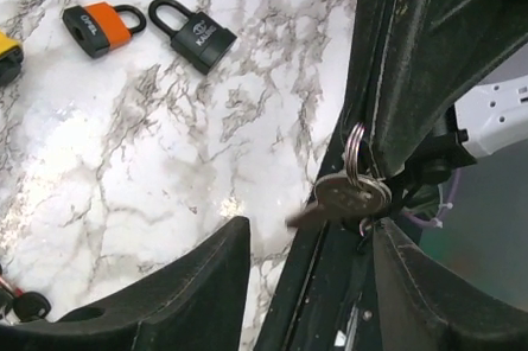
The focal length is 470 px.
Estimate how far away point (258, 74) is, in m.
0.539
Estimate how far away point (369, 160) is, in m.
0.112
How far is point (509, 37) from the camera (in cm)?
13.5
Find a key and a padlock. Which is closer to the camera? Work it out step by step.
Key: pixel (341, 200), depth ≈ 12.1 cm
Padlock: pixel (201, 40), depth ≈ 48.0 cm
Depths: 12.1 < 48.0
Closer to the camera: key
